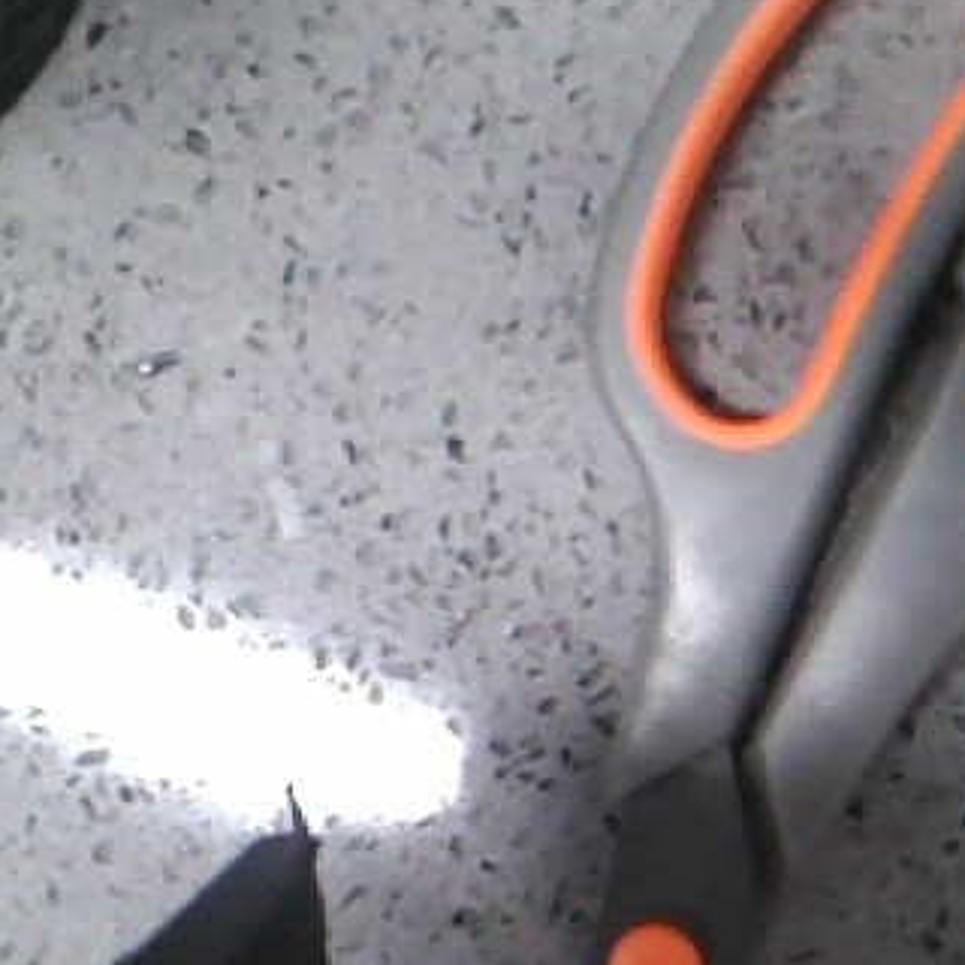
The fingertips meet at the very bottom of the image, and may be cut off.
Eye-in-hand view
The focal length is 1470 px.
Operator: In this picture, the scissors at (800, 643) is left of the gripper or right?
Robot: right
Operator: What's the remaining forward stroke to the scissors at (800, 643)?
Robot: 3.9 cm
